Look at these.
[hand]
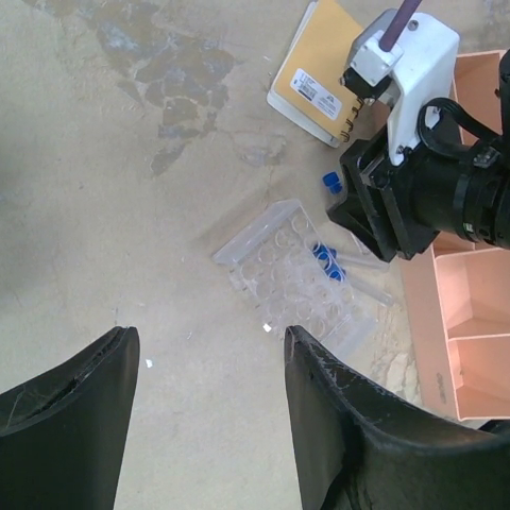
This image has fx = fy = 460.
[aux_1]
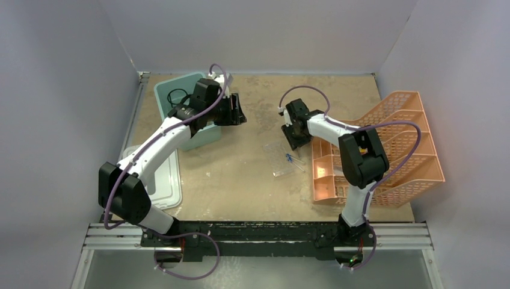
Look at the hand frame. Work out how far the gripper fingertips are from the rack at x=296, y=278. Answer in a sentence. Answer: From the end effector fingertips to the rack at x=296, y=278 it is 0.255 metres.
